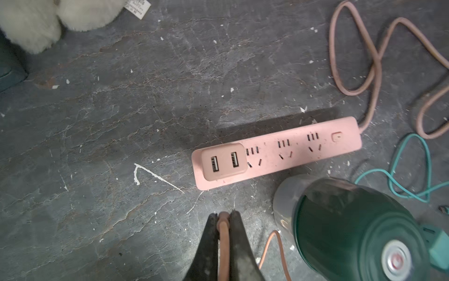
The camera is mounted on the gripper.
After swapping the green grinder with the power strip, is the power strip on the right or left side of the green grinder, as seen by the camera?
Right.
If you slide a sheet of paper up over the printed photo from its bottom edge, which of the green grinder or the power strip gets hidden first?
The green grinder.
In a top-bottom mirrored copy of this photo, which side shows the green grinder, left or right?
Right.
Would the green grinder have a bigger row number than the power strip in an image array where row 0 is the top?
Yes.
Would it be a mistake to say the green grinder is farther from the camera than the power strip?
Yes.
